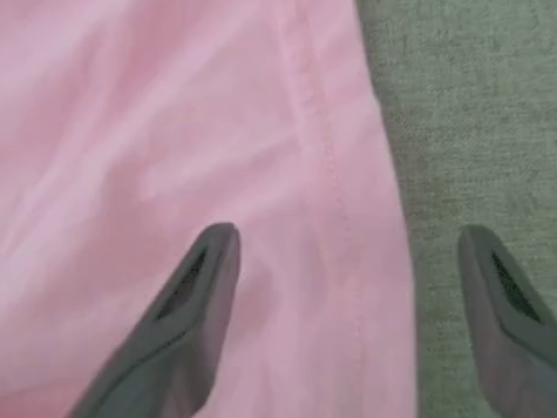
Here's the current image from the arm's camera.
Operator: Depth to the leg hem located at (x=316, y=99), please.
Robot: 13.4cm
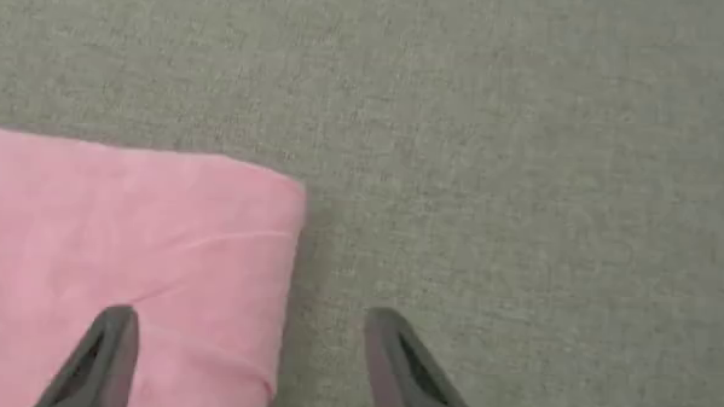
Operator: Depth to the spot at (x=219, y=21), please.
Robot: 22.6cm
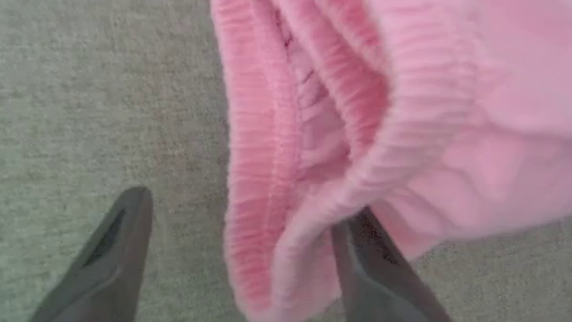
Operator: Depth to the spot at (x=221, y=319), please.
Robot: 11.5cm
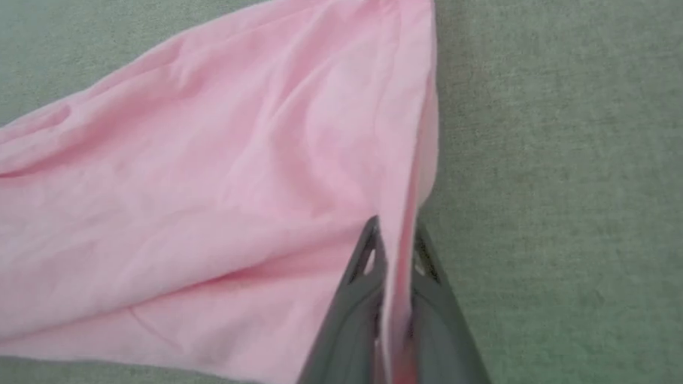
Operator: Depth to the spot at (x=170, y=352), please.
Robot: 14.4cm
